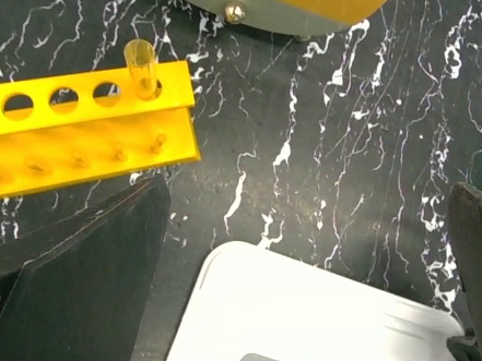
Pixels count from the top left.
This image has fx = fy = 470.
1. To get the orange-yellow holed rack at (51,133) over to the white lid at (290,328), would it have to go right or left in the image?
right
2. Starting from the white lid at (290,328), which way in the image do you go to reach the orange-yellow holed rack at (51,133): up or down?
up
